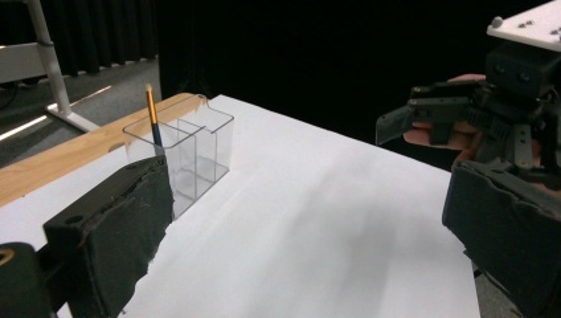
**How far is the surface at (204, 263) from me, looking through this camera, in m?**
0.294

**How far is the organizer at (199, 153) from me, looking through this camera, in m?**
0.330

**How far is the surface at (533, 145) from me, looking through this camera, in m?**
0.205

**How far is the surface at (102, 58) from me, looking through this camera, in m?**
2.162

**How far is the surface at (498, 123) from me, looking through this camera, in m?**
0.221

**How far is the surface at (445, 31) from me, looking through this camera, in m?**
1.045

